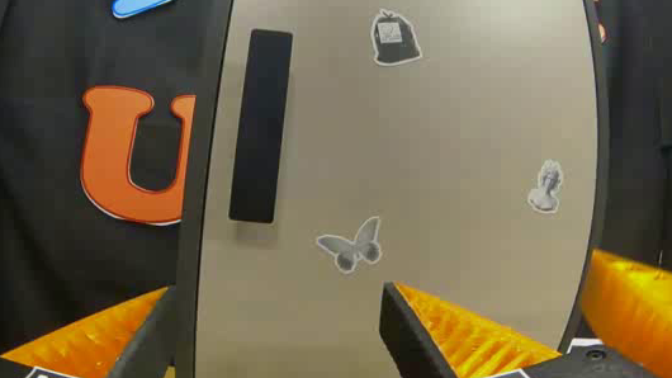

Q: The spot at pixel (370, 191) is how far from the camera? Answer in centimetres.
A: ~31.0 cm.
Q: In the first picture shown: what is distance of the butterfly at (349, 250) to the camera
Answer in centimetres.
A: ~30.9 cm.
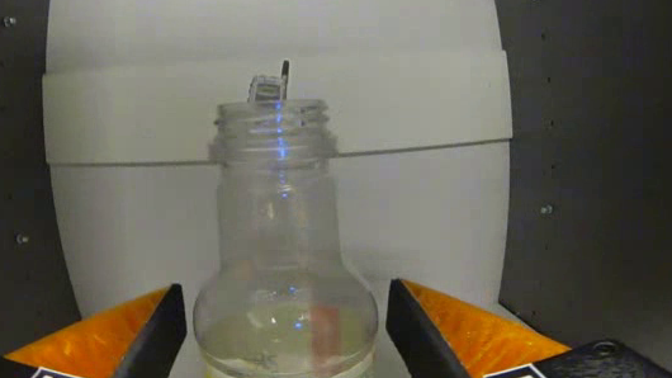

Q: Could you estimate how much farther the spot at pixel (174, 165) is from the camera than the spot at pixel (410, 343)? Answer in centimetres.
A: ~11.4 cm.
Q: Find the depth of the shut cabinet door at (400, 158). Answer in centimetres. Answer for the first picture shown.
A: ~31.3 cm.
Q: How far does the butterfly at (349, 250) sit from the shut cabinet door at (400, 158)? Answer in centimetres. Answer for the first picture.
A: ~8.9 cm.
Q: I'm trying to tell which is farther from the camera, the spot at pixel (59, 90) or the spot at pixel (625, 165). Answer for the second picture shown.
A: The spot at pixel (59, 90).
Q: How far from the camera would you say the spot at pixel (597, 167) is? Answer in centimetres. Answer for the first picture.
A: ~34.7 cm.
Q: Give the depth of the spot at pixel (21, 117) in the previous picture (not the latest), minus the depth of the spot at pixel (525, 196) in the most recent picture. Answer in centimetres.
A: 39.7 cm.
